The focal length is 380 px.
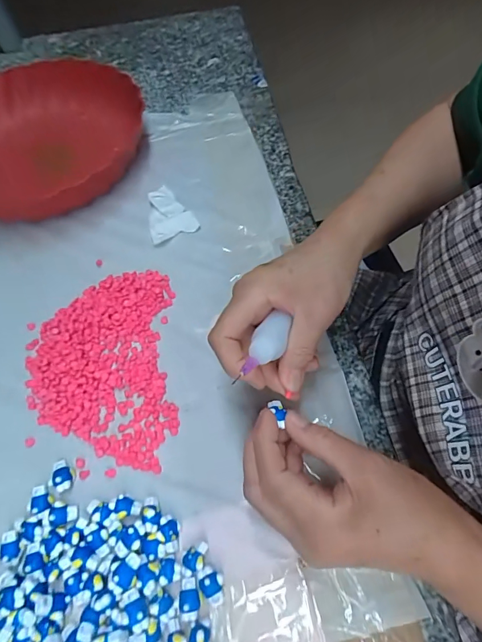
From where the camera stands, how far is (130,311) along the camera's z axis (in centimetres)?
33.7

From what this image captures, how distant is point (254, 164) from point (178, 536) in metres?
0.38

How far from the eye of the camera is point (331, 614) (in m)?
0.23

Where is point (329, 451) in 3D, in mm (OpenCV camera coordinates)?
(53, 79, 227)

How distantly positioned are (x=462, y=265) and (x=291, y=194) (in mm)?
225

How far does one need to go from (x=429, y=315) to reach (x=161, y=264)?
0.784 feet

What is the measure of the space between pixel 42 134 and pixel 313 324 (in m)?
0.47

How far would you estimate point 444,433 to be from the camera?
0.23 metres

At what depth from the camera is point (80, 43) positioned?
62.3 centimetres

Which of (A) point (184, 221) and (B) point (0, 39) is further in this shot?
(B) point (0, 39)

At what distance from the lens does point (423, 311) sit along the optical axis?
0.864 ft

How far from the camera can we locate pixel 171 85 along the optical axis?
54.2 centimetres

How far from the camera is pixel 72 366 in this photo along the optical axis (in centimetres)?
30.9

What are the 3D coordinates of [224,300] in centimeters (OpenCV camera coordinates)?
(-1.6, -1.9, 34.8)

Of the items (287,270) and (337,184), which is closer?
(287,270)

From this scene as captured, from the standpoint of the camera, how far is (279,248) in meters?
0.37

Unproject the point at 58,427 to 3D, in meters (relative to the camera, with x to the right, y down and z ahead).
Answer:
(-0.143, 0.084, 0.297)

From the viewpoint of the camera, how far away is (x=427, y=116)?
1.167ft

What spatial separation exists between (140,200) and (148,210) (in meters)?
0.02

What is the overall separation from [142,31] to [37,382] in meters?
0.62

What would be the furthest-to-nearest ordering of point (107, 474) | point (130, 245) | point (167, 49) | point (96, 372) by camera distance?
point (167, 49), point (130, 245), point (96, 372), point (107, 474)

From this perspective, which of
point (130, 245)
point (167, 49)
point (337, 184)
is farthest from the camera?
point (337, 184)

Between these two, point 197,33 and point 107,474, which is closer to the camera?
point 107,474
